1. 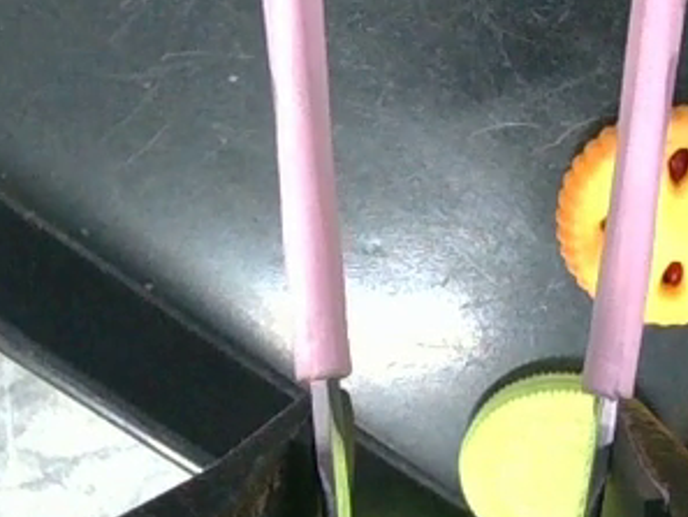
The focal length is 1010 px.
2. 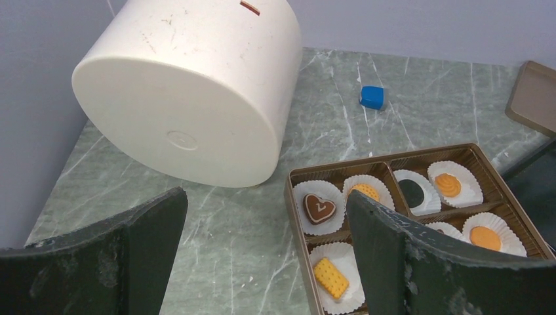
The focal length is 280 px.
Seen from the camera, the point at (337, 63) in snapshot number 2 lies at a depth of 24.2 inches.
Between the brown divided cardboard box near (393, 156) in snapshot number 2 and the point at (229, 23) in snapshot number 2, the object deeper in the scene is the brown divided cardboard box near (393, 156) in snapshot number 2.
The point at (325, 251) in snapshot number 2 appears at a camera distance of 15.3 inches.
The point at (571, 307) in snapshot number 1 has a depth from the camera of 8.3 inches.
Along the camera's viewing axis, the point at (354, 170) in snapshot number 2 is 17.1 inches out.
